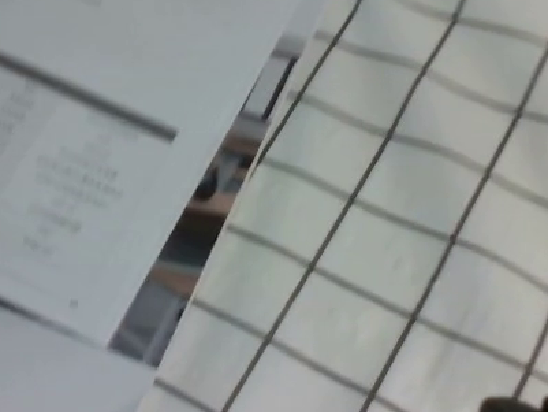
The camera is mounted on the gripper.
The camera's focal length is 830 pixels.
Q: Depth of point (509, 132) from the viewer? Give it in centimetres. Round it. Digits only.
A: 40
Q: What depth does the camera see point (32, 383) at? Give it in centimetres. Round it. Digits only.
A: 34
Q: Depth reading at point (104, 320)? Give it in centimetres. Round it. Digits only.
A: 35
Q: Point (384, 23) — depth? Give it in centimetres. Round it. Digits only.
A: 43
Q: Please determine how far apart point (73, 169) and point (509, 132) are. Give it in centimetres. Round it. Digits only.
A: 20
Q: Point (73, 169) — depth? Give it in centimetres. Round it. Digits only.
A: 39
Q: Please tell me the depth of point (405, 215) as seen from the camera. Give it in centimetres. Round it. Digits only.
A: 38
